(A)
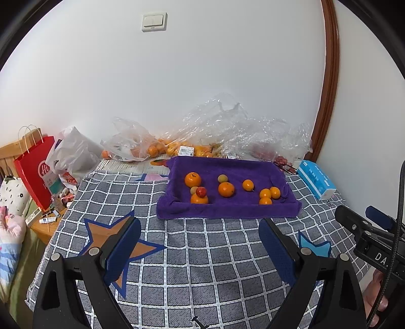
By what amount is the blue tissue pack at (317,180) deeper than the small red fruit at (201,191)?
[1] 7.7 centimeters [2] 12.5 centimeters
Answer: 1
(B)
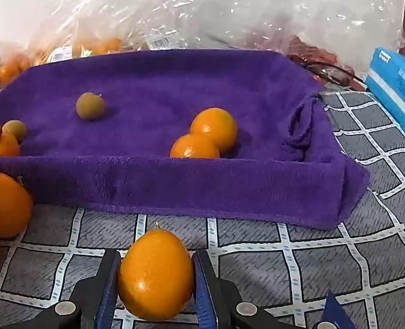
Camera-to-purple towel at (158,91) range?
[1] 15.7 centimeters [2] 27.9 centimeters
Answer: 2
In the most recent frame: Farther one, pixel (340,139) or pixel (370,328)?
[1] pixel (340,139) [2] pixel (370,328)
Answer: 1
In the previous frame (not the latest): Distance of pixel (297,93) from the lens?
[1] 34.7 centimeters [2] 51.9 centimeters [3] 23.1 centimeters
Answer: 2
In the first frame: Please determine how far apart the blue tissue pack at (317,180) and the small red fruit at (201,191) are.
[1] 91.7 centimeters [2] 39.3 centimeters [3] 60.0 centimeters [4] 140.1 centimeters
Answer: 2
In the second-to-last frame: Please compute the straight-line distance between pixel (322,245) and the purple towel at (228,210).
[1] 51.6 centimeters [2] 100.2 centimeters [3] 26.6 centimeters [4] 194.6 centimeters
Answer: 3
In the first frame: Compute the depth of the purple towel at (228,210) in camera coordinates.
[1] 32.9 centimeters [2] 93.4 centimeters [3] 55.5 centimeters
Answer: 1
